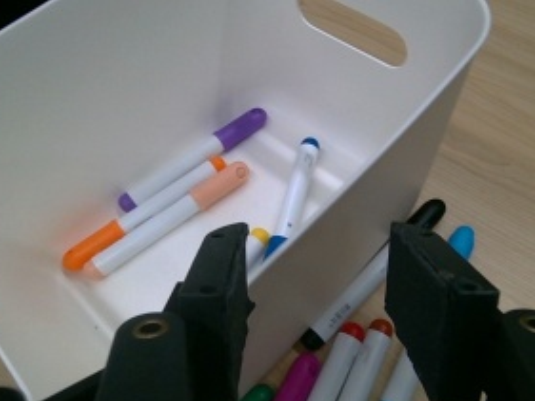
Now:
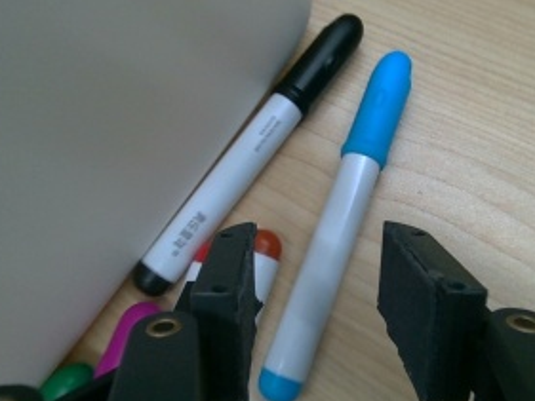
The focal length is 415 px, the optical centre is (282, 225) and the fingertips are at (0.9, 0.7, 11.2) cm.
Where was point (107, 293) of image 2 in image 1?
[285, 348]
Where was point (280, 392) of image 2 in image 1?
out of view
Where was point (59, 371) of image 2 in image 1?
[253, 393]
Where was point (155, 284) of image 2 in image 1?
[314, 342]
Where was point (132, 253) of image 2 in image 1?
[308, 323]
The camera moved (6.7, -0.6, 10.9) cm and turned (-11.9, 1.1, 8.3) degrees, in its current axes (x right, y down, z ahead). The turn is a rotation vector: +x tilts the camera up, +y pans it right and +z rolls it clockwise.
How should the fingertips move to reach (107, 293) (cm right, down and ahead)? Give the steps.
In image 1: (285, 348)
Lens distortion: small
With the camera's turn undone = (285, 348) rotated by (11.9, -1.1, -8.3) degrees = (288, 258)
Shift in x = 288 - 107 = 181 px
Pixels from centre = 288 - 282 = 6 px
Depth = (focal length · move right - pixels from centre · move ahead) / shift = (415 · 6.7 - 6 · 10.9) / 181 = (2780.5 - 65.4) / 181 = 2715.1 / 181 = 15.0 cm
Right of the camera = (x - centre x) · depth / focal length = (107 - 282) · 15.0 / 415 = -6.3 cm
Down from the camera = (y - centre y) · depth / focal length = (293 - 225) · 15.0 / 415 = 2.5 cm
From the fingertips = (right, down, depth) - fingertips = (-6.3, 2.5, 15.0) - (0.9, 0.7, 11.2) = (-7.2, 1.8, 3.8) cm
Between the fingers? no
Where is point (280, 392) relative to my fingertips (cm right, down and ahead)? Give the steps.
In image 1: out of view, so can't triangulate
Depth ≈ 13.1 cm
Right of the camera = (x - centre x) · depth / focal length = (280 - 282) · 13.1 / 415 = -0.1 cm
Down from the camera = (y - centre y) · depth / focal length = (392 - 225) · 13.1 / 415 = 5.3 cm
From the fingertips = (right, down, depth) - fingertips = (-0.1, 5.3, 13.1) - (0.9, 0.7, 11.2) = (-1.0, 4.6, 1.9) cm
Between the fingers? no
